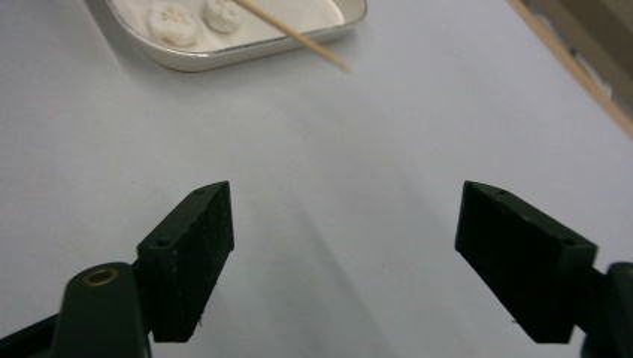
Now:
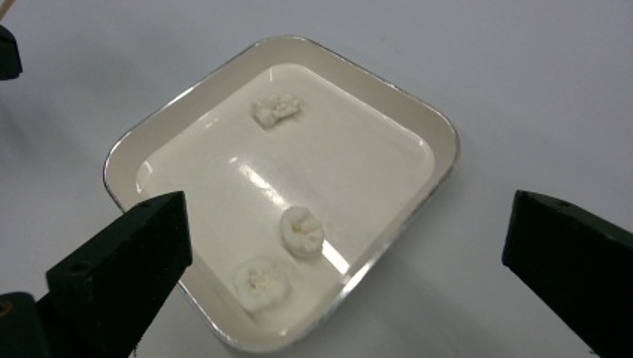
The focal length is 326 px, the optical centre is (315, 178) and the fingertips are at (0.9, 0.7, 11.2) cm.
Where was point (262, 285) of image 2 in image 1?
[172, 22]
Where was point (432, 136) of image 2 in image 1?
[344, 3]
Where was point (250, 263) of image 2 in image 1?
[171, 2]
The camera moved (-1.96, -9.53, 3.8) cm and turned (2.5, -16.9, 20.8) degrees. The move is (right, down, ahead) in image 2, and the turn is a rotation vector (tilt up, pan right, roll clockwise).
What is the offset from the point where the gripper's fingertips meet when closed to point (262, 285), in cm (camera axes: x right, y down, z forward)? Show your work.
Match in image 1: (172, 22)
Lens distortion: small
Corrected for the turn = (172, 22) rotated by (-2.5, 16.9, -20.8) degrees = (238, 90)
Disparity in y = 90 - 285 = -195 px
Pixels from centre = 90 - 178 = -88 px
Depth = (focal length × move down - pixels from centre × move ahead) / disparity = (326 × (-9.53) - (-88) × 3.8) / (-195) = (-3106.78 - (-334.4)) / (-195) = -2772.38 / (-195) = 14.2 cm
Right of the camera = (x - centre x) × depth / focal length = (262 - 315) × 14.2 / 326 = -2.3 cm
Down from the camera = (y - centre y) × depth / focal length = (285 - 178) × 14.2 / 326 = 4.7 cm
From the fingertips = (right, down, depth) - fingertips = (-2.3, 4.7, 14.2) - (0.9, 0.7, 11.2) = (-3.2, 4.0, 3.0) cm
Between the fingers? no
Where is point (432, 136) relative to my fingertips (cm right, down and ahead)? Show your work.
Match in image 1: (344, 3)
Lens distortion: small
Corrected for the turn = (344, 3) rotated by (-2.5, 16.9, -20.8) degrees = (377, -2)
Disparity in y = -2 - 136 = -138 px
Pixels from centre = -2 - 178 = -180 px
Depth = (focal length × move down - pixels from centre × move ahead) / disparity = (326 × (-9.53) - (-180) × 3.8) / (-138) = (-3106.78 - (-684)) / (-138) = -2422.78 / (-138) = 17.6 cm
Right of the camera = (x - centre x) × depth / focal length = (432 - 315) × 17.6 / 326 = 6.3 cm
Down from the camera = (y - centre y) × depth / focal length = (136 - 178) × 17.6 / 326 = -2.3 cm
From the fingertips = (right, down, depth) - fingertips = (6.3, -2.3, 17.6) - (0.9, 0.7, 11.2) = (5.4, -3.0, 6.4) cm
Between the fingers? no
